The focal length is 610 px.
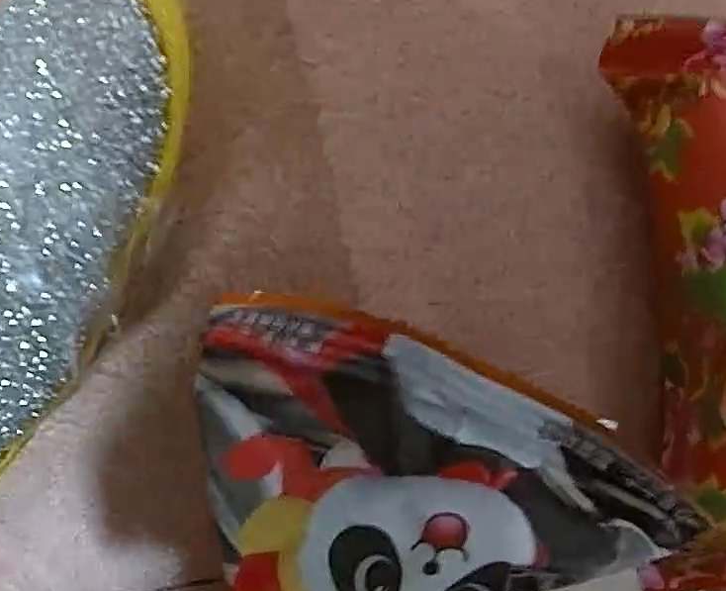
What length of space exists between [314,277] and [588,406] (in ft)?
0.16

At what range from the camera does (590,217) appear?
91 millimetres

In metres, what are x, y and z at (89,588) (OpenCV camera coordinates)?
(-0.048, 0.048, 0.089)

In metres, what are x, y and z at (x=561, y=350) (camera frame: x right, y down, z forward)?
(0.031, 0.008, 0.091)

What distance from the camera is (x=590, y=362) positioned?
0.09m

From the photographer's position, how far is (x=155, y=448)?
8.7 cm

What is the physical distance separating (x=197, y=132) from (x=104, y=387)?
4.1 centimetres

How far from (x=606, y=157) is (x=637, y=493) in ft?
0.17

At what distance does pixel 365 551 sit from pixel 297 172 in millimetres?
55

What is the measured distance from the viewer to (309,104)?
0.09m

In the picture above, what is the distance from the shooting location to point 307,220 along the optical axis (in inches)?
3.44

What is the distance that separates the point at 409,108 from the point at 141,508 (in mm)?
74

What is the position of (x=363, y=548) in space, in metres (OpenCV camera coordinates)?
(0.000, 0.035, 0.079)

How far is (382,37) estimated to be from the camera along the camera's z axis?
3.43 inches

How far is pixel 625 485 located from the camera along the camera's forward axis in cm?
7.7

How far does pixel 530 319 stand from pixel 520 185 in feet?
0.07

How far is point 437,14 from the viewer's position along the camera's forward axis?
0.09m

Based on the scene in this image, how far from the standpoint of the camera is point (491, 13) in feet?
0.29
